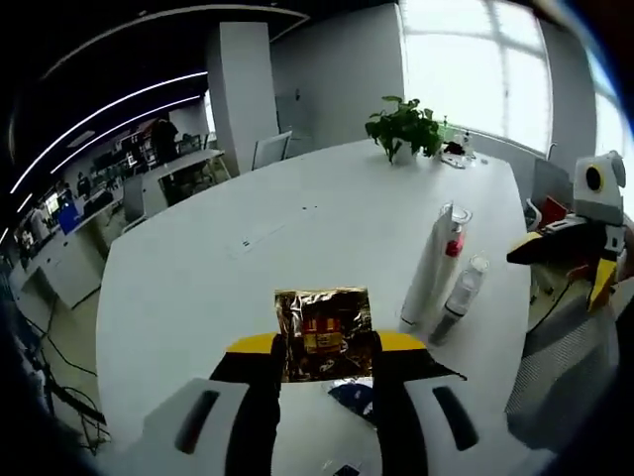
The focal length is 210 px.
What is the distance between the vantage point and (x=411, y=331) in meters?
0.262

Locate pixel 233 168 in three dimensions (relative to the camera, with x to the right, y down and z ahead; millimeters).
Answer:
(-1231, -959, 2614)

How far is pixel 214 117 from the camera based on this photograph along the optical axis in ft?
7.784

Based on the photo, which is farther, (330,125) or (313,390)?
(330,125)

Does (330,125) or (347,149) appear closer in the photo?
(347,149)

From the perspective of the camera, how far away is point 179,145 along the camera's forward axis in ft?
8.974

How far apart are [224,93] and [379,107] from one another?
6.481 ft

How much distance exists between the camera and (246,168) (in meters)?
2.621

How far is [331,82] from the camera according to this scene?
2382mm

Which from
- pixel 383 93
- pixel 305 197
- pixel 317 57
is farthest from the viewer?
pixel 317 57

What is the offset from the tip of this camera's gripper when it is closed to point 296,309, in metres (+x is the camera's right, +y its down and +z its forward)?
(-0.013, -0.005, 0.001)

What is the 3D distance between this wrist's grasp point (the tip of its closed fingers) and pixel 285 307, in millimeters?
21

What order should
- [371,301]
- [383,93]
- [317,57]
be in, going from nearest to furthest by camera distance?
[371,301]
[383,93]
[317,57]

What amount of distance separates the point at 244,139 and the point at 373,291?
9.021 ft

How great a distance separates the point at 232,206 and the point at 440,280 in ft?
2.135

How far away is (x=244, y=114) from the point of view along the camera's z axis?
226.7cm

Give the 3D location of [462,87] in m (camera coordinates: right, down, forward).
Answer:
(1.498, -1.593, 1.412)

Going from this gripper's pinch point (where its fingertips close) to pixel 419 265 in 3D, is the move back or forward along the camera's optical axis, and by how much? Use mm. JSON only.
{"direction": "forward", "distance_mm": 68}

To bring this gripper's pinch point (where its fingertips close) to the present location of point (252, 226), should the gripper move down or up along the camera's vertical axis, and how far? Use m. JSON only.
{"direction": "up", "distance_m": 0.079}

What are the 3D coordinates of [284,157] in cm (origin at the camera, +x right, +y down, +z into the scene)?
(-27.4, -59.0, 145.2)

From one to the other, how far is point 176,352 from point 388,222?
533 millimetres

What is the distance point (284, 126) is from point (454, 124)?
2.769 m

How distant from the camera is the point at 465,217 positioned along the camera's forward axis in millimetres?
201

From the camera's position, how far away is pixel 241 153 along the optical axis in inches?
97.59

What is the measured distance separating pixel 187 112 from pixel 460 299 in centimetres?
612.6

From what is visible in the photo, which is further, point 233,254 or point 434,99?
point 434,99

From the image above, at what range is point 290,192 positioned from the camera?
706mm
